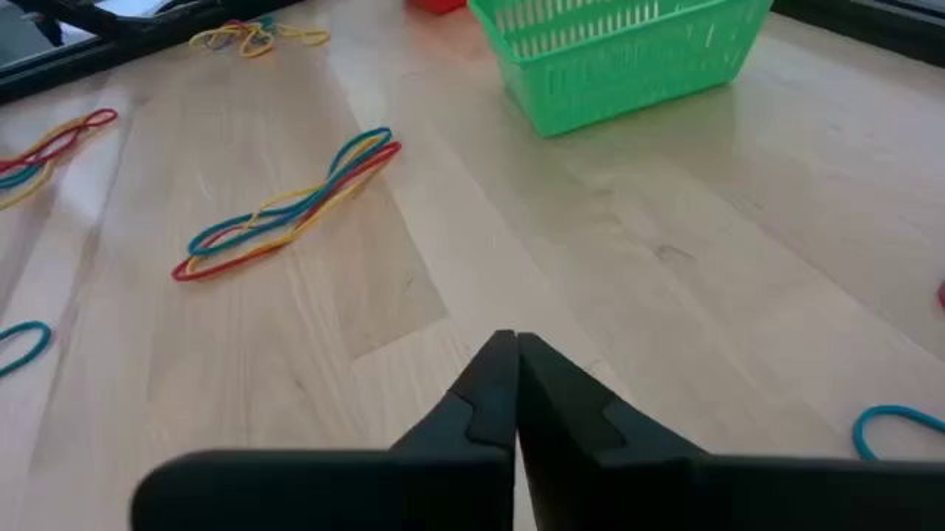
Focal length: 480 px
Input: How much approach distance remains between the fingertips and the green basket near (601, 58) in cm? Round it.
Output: About 18 cm.
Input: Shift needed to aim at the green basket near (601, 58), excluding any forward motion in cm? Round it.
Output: Right 5 cm; up 7 cm.
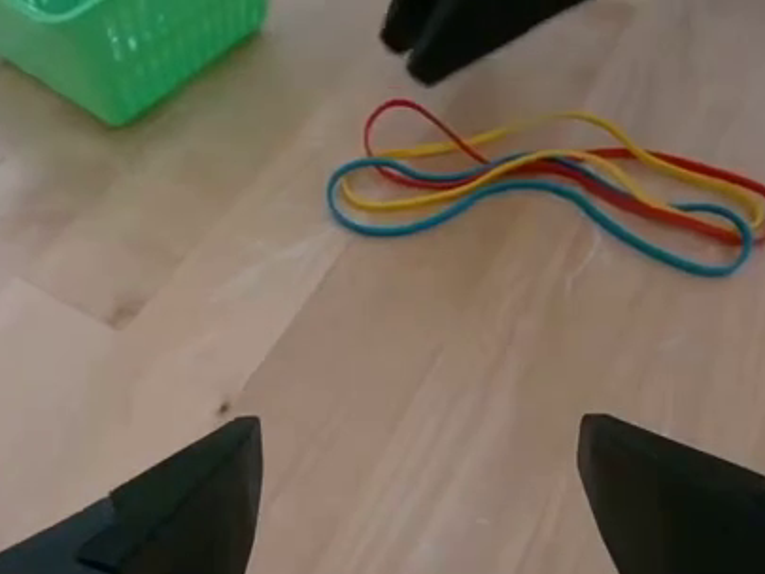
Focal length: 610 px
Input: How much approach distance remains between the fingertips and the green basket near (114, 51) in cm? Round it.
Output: About 14 cm.
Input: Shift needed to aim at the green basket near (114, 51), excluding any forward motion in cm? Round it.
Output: Left 10 cm; up 8 cm.
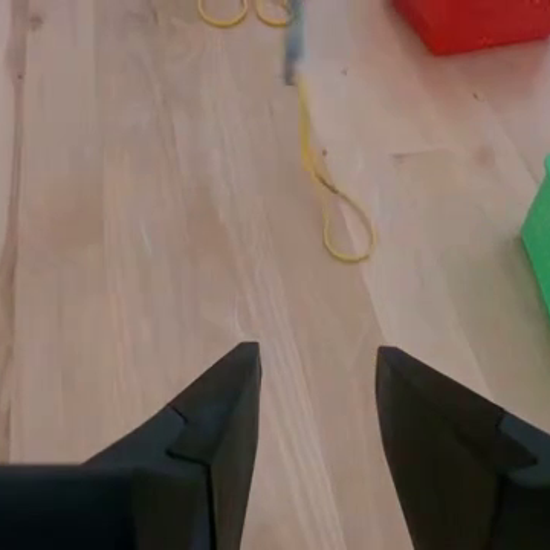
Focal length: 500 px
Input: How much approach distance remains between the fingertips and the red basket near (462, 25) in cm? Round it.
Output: About 31 cm.
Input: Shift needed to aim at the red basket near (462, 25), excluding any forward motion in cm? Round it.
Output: Right 13 cm; up 10 cm.
